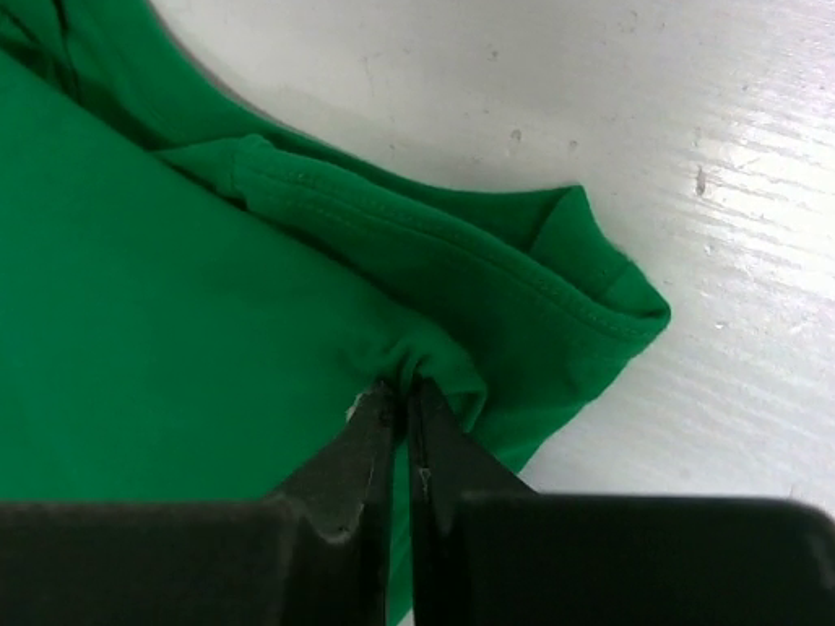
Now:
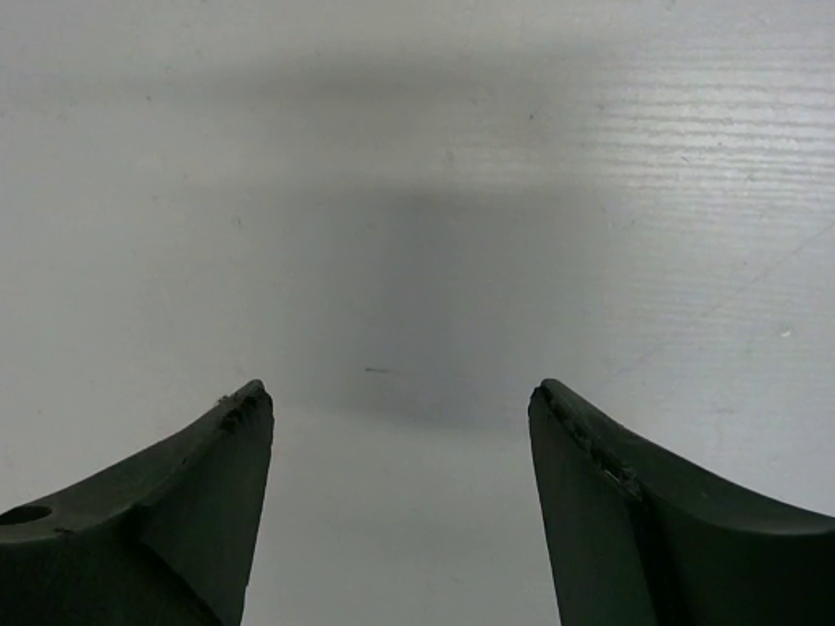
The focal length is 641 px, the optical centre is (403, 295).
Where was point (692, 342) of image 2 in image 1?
out of view
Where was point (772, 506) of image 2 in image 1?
on the gripper
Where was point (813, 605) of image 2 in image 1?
on the gripper
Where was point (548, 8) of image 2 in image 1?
out of view
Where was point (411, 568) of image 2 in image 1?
out of view
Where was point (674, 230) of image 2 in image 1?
out of view
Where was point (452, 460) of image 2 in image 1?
out of view
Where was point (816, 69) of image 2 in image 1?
out of view
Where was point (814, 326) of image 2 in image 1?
out of view
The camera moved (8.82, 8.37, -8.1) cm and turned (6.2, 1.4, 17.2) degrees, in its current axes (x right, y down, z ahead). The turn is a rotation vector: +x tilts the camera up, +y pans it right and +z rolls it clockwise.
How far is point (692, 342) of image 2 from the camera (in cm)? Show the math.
In image 1: out of view, so can't triangulate
Estimated depth ≈ 22.8 cm
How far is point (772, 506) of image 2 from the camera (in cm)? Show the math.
In image 1: it moves with the camera, so can't triangulate
Estimated depth ≈ 7.6 cm
